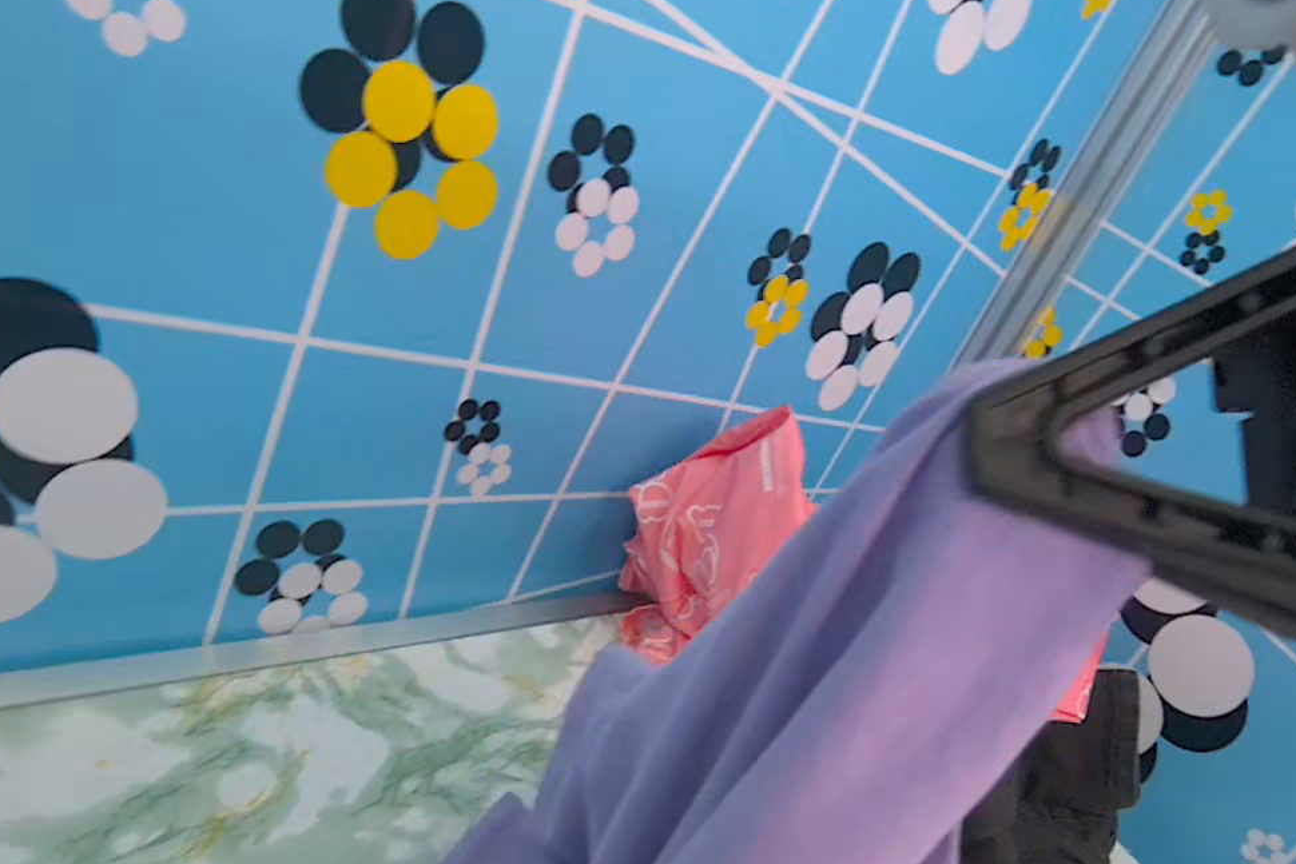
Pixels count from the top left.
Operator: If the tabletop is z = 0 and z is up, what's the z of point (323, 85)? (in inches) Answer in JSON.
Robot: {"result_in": 10.9}
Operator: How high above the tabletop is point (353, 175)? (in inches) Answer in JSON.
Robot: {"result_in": 9.6}
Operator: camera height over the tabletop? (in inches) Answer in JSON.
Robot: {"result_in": 15.3}
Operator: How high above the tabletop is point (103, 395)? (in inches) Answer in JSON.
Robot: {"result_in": 5.0}
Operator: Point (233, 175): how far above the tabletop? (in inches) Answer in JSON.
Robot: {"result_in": 9.2}
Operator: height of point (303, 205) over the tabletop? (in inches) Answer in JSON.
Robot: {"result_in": 8.9}
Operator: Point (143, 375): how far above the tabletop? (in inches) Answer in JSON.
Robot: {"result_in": 5.5}
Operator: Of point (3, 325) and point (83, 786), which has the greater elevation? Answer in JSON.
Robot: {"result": "point (3, 325)"}
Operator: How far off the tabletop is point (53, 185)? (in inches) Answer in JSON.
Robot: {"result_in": 8.5}
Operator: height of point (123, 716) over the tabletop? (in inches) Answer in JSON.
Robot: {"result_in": 0.0}
